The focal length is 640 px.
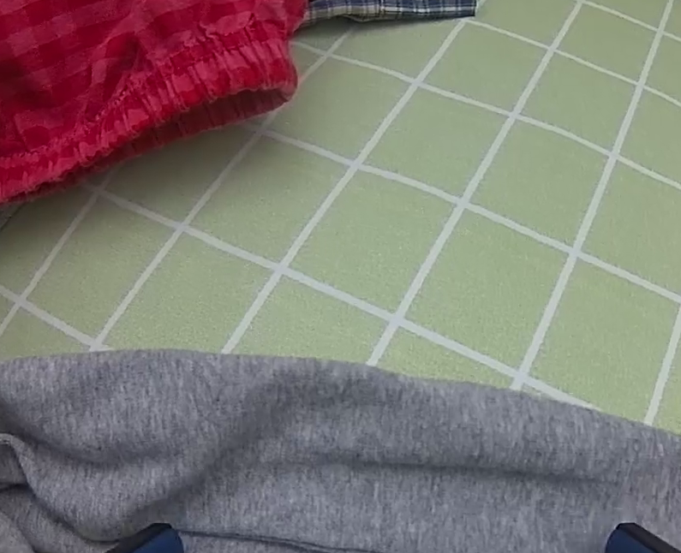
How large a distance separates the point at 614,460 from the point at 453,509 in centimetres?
4.1

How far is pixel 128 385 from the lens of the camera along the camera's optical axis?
0.141m

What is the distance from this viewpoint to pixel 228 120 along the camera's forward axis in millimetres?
206

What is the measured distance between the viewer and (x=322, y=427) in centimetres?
14.8

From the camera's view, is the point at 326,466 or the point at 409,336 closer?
the point at 326,466

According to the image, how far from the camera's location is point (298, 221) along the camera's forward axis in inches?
7.94

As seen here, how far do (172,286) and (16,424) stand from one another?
0.068 metres

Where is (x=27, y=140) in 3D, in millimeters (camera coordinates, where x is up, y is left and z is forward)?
(48, 104, 193)

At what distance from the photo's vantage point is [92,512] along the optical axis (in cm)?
13.9

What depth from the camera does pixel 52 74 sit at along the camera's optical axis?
0.190 meters

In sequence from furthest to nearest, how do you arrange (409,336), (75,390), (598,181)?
(598,181) > (409,336) > (75,390)

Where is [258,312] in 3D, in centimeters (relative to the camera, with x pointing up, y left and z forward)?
(-1.0, 2.4, 18.5)

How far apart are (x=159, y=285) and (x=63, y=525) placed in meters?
0.079

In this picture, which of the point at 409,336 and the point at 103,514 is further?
the point at 409,336

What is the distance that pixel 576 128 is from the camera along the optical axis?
218mm

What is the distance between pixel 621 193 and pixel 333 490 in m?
0.136

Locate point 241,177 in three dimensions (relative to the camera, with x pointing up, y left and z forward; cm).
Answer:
(3.4, 3.3, 21.3)

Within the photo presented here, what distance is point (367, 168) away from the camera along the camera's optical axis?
21.2 centimetres

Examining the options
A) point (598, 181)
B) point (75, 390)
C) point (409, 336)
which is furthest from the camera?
point (598, 181)

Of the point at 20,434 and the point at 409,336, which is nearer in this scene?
the point at 20,434

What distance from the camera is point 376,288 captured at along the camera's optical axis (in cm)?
18.7

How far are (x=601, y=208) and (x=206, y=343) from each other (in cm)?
13.2

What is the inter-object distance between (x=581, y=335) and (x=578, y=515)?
0.182ft
